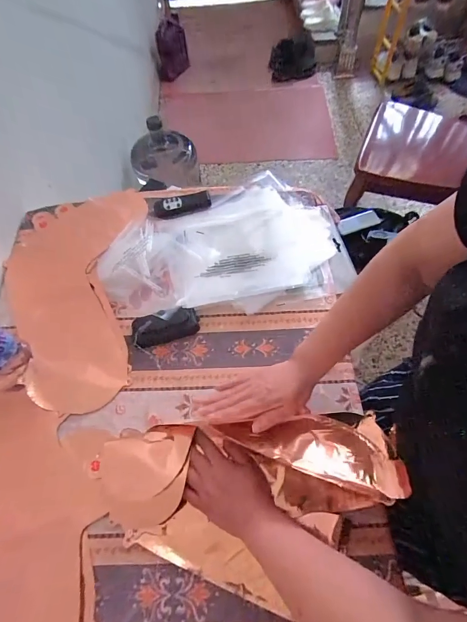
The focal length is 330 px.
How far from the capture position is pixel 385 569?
39.4 cm

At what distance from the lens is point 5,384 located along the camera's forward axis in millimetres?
536

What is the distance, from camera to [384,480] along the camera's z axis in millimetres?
373

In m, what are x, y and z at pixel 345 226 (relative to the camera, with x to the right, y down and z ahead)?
(0.311, -0.232, 0.909)

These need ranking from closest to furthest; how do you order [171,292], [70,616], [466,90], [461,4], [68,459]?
[70,616]
[68,459]
[171,292]
[461,4]
[466,90]

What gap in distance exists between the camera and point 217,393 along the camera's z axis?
49.7cm

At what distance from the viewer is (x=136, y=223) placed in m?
0.651

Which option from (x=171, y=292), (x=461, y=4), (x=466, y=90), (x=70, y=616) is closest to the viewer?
(x=70, y=616)

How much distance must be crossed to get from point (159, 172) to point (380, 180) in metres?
0.811

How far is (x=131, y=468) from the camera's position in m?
0.450

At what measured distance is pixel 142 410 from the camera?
50.5cm

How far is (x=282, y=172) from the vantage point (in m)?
1.636

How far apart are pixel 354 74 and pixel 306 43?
0.358m

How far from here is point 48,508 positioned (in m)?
0.450

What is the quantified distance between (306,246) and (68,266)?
44.2 centimetres

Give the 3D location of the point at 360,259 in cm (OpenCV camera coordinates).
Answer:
(34.7, -13.9, 89.0)

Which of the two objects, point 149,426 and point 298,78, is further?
point 298,78

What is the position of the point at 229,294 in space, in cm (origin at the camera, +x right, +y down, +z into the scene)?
(-0.4, -3.0, 57.0)

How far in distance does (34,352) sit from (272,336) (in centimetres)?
38.3

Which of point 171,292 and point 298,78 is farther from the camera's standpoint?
point 298,78

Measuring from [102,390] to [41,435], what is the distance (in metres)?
0.099

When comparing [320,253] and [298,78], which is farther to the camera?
[298,78]

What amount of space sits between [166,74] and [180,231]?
174.4 centimetres
